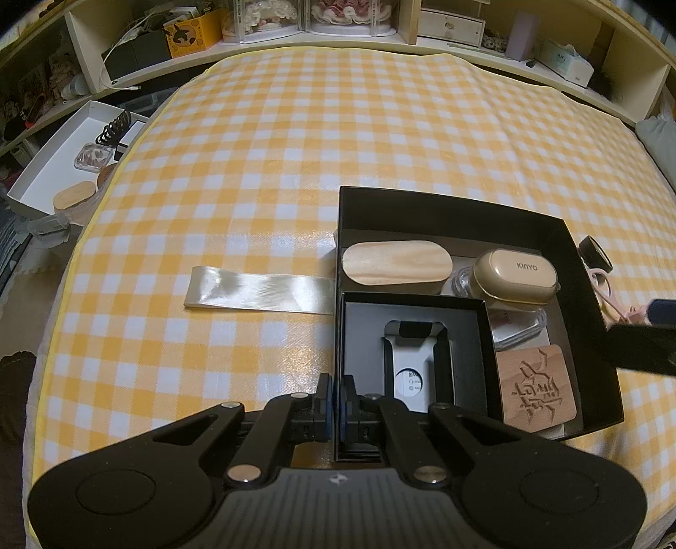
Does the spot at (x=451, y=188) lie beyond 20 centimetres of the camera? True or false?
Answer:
true
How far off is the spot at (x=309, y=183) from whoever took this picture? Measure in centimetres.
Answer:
around 29.4 centimetres
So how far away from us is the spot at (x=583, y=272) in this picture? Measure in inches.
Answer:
around 7.7 inches
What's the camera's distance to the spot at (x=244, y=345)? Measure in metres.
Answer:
around 0.225 metres
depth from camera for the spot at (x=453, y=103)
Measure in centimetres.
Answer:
around 37.8 centimetres
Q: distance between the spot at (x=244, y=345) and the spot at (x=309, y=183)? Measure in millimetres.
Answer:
around 170 millimetres
